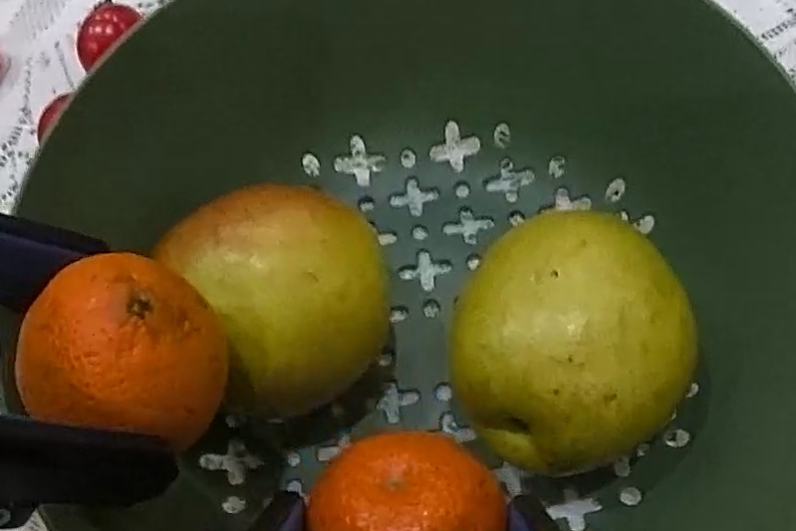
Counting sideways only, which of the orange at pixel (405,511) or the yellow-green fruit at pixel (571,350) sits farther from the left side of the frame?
the yellow-green fruit
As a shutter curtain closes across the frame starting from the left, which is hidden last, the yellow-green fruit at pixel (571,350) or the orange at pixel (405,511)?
the yellow-green fruit
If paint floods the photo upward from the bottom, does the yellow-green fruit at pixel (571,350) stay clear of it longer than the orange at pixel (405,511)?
yes
